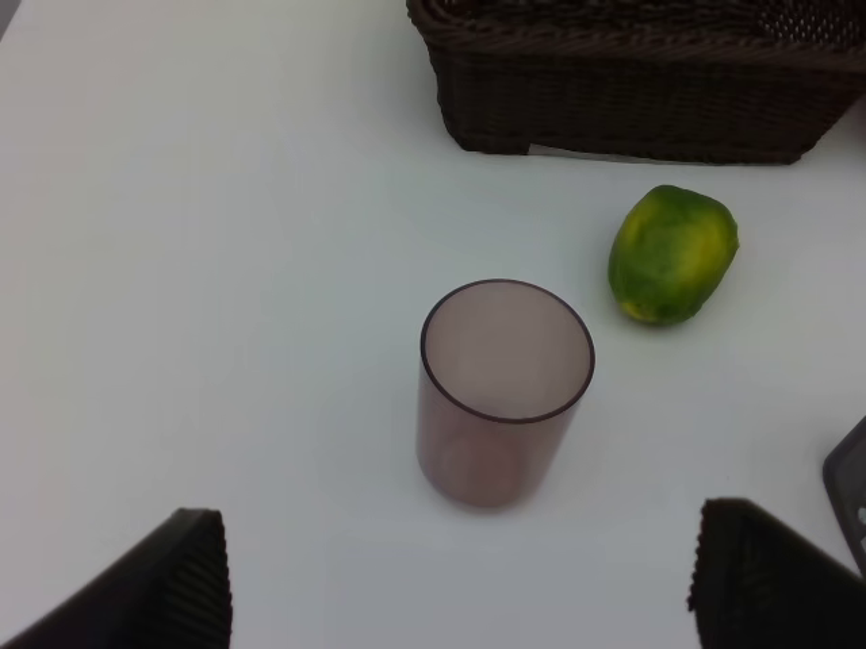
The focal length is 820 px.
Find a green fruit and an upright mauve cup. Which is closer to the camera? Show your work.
Green fruit: pixel (671, 253), depth: about 42.8 cm
Upright mauve cup: pixel (505, 391), depth: about 38.6 cm
Depths: 38.6 < 42.8
Closer: upright mauve cup
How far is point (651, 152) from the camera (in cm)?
53.7
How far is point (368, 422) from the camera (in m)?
0.42
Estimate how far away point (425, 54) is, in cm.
59.3
